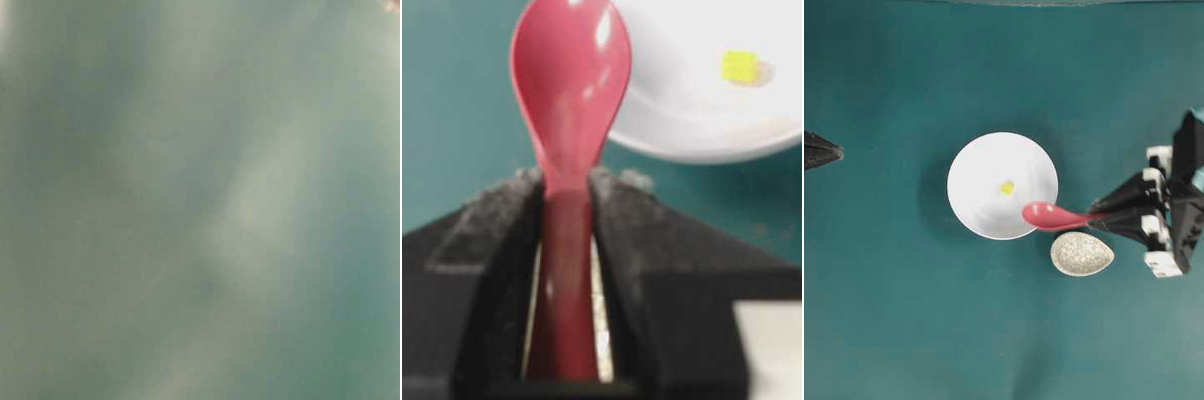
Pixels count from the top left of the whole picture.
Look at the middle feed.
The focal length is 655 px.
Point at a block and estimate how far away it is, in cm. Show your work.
Pixel: (741, 67)
Endpoints: (722, 64), (759, 71)
Apparent span = √((759 − 722)² + (71 − 64)²) = 38 px
Physical span ≈ 1.7 cm
Distance from the camera = focal length × physical span / apparent span = 655 × 1.7 / 38 = 29.3 cm
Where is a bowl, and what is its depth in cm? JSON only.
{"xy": [681, 132], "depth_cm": 29.4}
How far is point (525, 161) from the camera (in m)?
0.337
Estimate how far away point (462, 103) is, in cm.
36.6
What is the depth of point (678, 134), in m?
0.291
